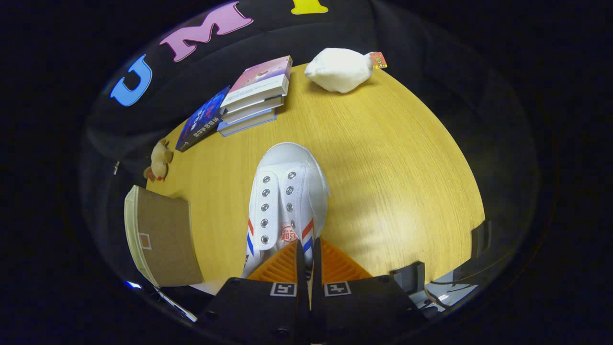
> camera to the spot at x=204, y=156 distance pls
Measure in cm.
Somewhere near 38.1 centimetres.
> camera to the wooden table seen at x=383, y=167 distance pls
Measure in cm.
Somewhere near 24.2 centimetres.
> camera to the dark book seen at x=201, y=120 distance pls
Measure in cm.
Somewhere near 35.8 centimetres.
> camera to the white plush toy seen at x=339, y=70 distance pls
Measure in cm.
Somewhere near 25.2 centimetres.
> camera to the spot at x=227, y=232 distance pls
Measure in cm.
Somewhere near 27.6 centimetres.
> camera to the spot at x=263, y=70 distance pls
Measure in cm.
Somewhere near 32.6 centimetres.
